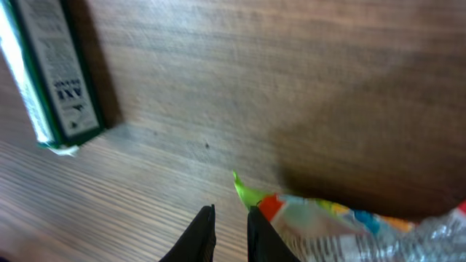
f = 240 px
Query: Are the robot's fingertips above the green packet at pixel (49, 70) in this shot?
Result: No.
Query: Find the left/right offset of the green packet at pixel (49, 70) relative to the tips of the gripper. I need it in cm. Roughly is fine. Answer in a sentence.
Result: Taken left-right from the claw, the green packet at pixel (49, 70) is located 11 cm left.
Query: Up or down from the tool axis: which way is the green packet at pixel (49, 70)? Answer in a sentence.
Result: For pointing at the green packet at pixel (49, 70), the required vertical shift in the gripper frame is up.
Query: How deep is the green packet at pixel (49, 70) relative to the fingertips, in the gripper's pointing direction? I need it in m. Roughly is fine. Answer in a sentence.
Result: The along-axis distance from the fingertips to the green packet at pixel (49, 70) works out to 0.07 m.
